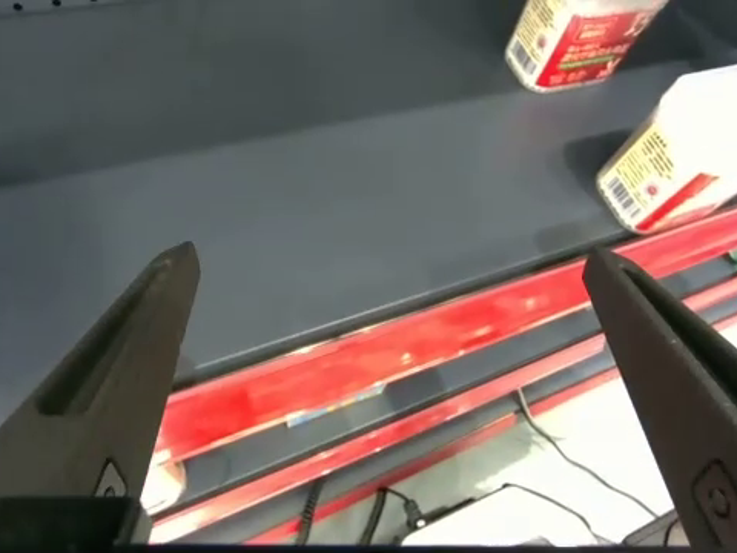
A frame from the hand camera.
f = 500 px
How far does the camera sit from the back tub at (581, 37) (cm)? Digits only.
35.2
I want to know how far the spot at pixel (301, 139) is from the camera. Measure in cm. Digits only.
33.5
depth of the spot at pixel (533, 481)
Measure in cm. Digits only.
102.1
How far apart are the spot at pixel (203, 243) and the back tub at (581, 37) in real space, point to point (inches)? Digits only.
11.4
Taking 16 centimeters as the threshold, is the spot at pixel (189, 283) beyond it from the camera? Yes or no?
No.
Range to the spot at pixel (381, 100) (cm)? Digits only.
36.2
